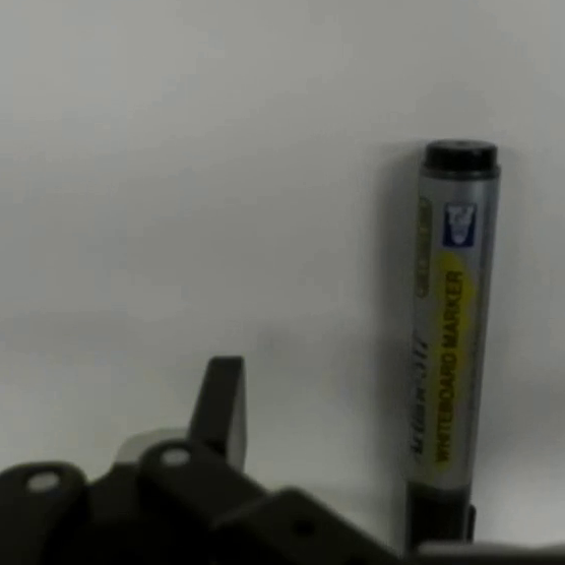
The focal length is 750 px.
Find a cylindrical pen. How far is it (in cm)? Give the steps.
Position in the image: (453, 334)
Opposite edges: (411, 342), (484, 345)
Apparent size = √((484 - 411)² + (345 - 342)²) = 73 px
Real size ≈ 1.8 cm
Distance from the camera = focal length × real size / apparent size = 750 × 1.8 / 73 = 18.5 cm
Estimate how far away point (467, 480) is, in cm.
20.0
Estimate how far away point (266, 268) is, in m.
0.195
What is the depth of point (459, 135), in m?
0.185
